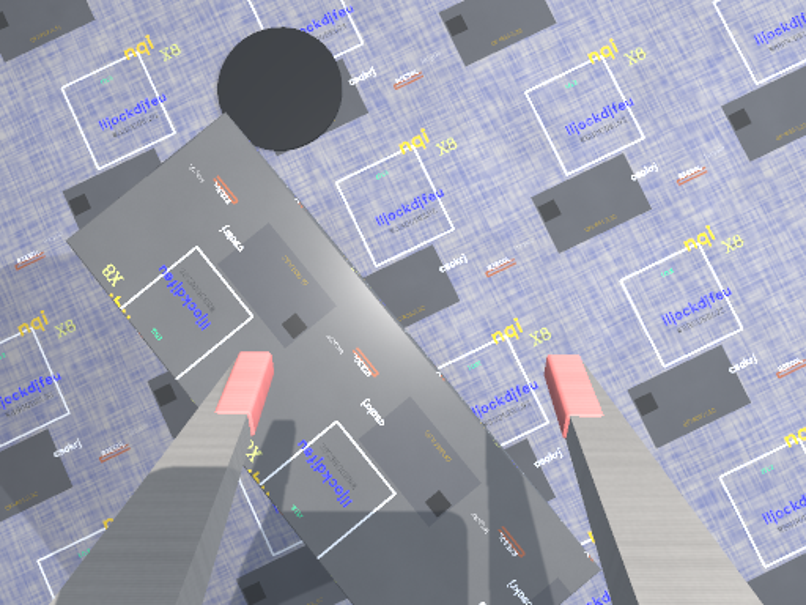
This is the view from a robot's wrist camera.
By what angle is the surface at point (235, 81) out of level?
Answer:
~0°
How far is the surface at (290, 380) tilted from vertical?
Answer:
~90°
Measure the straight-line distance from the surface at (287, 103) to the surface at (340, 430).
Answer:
~308 mm
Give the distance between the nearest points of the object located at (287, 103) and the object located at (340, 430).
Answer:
~49 mm
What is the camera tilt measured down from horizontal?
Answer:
~87°
